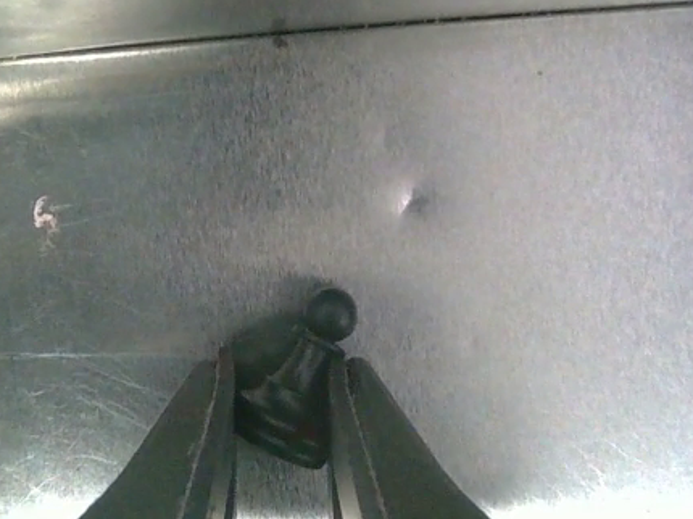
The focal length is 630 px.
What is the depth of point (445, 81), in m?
0.10
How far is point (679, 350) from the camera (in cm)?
9.7
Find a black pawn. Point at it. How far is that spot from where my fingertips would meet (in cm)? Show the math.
Where the fingertips would meet: at (280, 395), depth ≈ 9.6 cm
Black pawn: at (281, 415), depth ≈ 9.1 cm
Ahead = object depth - fingertip depth = 9.1 - 9.6 = -0.5 cm
Right of the fingertips ≈ 0.0 cm
Down from the fingertips ≈ 0.1 cm
Distance = √(ahead² + right² + down²) = √((-0.5)² + 0.0² + 0.1²) = 0.5 cm
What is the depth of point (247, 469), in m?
0.10
